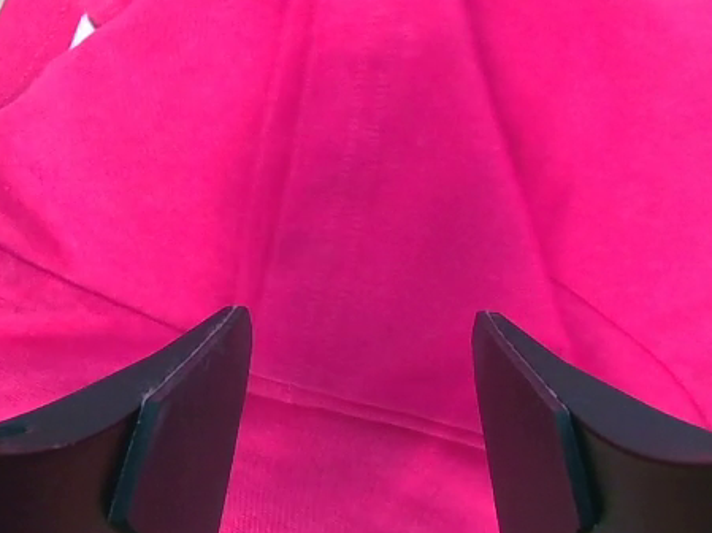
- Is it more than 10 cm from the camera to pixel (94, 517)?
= No.
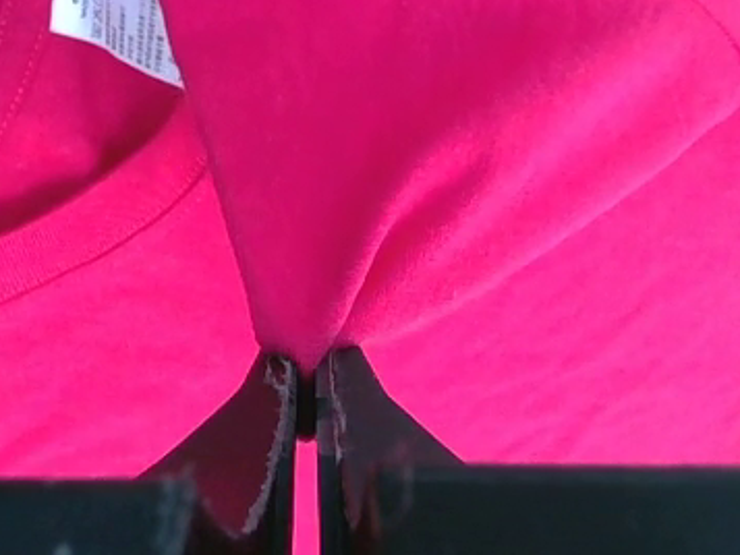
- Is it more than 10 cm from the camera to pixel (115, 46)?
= Yes.
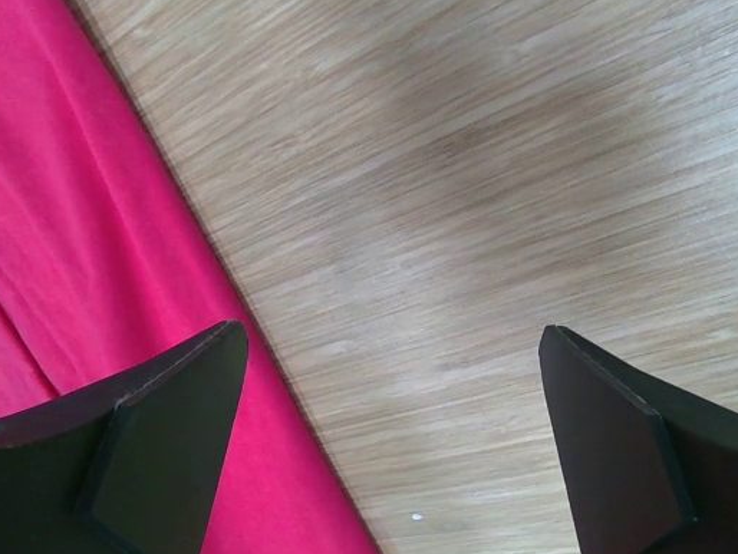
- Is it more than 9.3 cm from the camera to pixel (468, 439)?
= Yes.
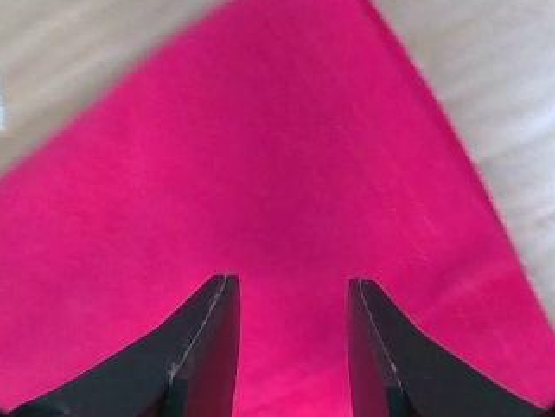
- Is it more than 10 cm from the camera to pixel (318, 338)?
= Yes.
